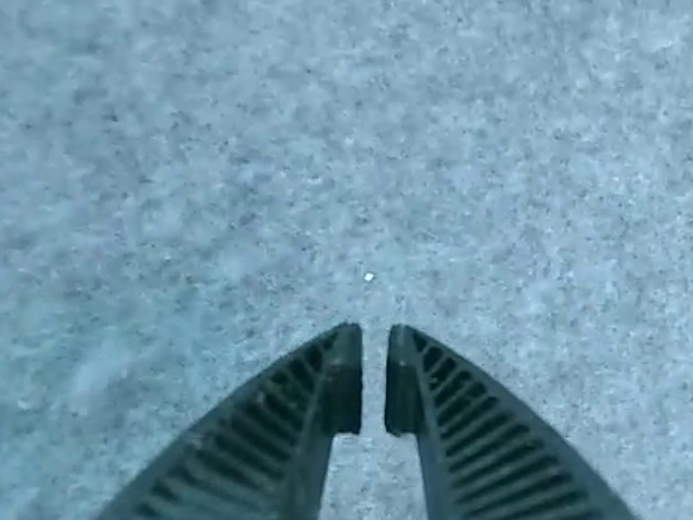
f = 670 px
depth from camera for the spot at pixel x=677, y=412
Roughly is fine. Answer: 18 cm
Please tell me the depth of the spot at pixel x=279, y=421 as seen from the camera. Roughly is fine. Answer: 10 cm
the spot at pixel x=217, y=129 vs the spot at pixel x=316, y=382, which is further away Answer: the spot at pixel x=217, y=129
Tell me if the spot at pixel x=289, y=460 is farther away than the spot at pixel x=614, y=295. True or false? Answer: false
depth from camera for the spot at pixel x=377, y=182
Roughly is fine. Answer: 17 cm
